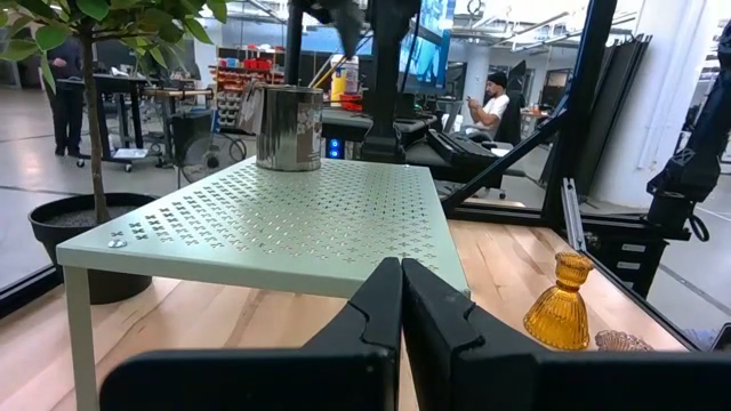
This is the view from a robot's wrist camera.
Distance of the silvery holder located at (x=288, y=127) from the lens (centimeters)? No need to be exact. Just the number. 36
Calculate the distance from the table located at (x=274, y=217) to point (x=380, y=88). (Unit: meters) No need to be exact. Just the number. 0.49
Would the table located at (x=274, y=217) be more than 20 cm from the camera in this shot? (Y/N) Y
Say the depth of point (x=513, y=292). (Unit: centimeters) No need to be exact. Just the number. 56
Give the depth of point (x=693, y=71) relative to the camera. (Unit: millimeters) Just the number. 2937
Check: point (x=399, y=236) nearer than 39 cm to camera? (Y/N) Y
